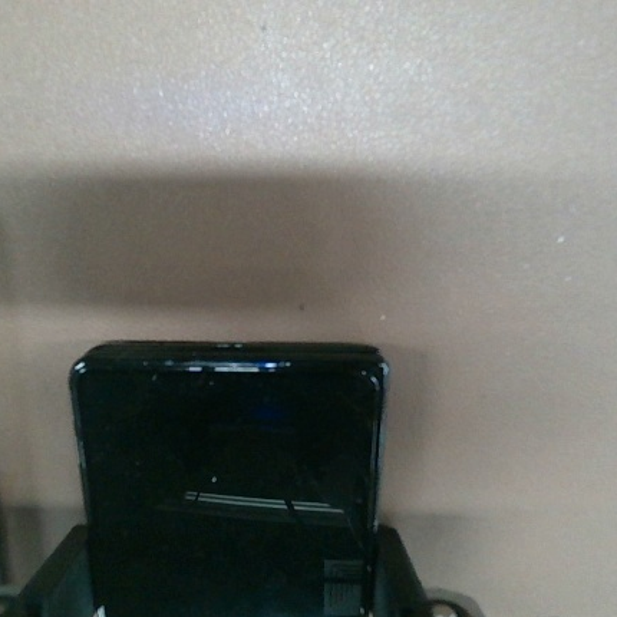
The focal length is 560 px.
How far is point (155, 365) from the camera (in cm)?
12.3
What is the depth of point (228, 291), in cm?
12.7
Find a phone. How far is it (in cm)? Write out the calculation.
Pixel: (233, 455)
Endpoints: (88, 514), (375, 516)
Span in pixels = sqrt((375 - 88)^2 + (516 - 514)^2) = 287 px
Real span: about 6.9 cm
Depth = focal length * real span / span in pixels = 560 * 6.9 / 287 = 13.5 cm
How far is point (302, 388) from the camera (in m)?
0.123
